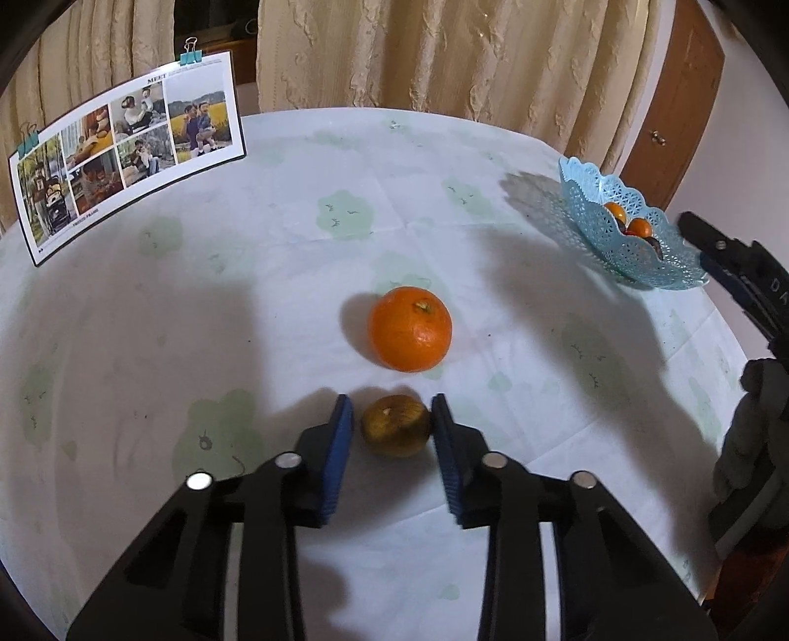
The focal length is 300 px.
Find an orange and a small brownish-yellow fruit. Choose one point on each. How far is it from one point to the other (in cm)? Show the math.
Orange: pixel (409, 326), depth ≈ 12.3 cm
Small brownish-yellow fruit: pixel (395, 426), depth ≈ 10.6 cm
Gap across the image ≈ 3.7 cm
Depth gap = 12.3 − 10.6 = 1.7 cm
Distance = √(gap across the image² + depth gap²) = √(3.7² + 1.7²) = 4.1 cm
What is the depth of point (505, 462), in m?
0.075
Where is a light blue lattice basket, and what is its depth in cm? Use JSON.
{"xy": [592, 223], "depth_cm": 21.2}
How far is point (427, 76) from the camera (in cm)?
47.1
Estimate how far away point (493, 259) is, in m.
0.208
